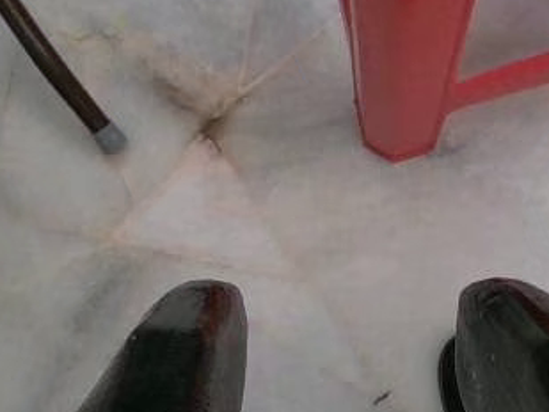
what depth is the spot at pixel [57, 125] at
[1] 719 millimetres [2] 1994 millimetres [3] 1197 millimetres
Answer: 1
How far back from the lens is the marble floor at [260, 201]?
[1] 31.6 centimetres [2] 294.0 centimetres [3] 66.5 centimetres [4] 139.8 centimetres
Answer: 3
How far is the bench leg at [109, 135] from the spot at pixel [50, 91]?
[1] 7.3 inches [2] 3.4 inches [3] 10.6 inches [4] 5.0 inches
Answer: 2
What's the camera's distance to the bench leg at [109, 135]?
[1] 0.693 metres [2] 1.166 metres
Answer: 1
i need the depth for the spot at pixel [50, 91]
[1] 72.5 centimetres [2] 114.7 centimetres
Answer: 1
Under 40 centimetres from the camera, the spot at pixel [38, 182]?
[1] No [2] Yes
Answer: 1
